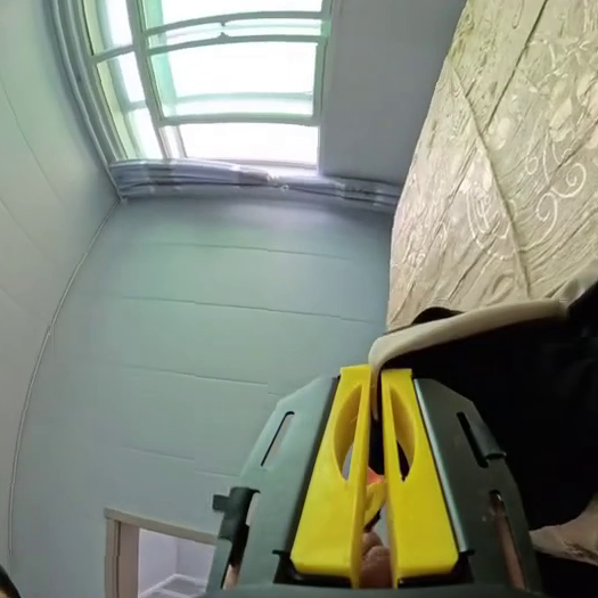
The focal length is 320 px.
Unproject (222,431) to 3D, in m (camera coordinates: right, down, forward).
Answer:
(-0.699, 1.086, 2.624)

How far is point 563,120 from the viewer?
1.530 feet

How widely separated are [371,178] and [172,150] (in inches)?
94.76

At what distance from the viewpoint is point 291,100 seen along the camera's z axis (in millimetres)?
3113

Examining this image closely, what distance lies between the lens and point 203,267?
3.521 m

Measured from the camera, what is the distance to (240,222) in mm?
3792

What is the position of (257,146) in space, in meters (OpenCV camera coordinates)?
(-0.525, -1.744, 3.623)

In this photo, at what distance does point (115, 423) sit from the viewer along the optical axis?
2.747 m

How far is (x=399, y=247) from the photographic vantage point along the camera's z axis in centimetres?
223.0

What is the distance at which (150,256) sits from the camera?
3.697 meters

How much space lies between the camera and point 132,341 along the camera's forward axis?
3.160 meters

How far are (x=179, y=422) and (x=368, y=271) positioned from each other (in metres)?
2.346

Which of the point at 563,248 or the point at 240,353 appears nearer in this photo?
the point at 563,248

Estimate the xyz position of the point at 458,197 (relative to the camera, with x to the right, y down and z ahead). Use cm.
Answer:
(55.1, -39.7, 107.4)

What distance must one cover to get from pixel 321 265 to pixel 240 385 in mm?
1455

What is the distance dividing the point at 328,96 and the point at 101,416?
359.0cm

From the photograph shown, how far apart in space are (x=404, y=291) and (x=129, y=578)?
3.511 m

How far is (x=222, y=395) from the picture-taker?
9.132ft

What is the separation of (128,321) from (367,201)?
2.851 m

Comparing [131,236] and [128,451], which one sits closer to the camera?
[128,451]

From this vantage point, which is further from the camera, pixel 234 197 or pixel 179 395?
pixel 234 197

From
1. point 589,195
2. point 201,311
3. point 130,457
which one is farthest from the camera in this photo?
point 201,311

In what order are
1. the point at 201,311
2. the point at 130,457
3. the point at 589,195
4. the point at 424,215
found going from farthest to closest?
the point at 201,311 > the point at 130,457 > the point at 424,215 > the point at 589,195
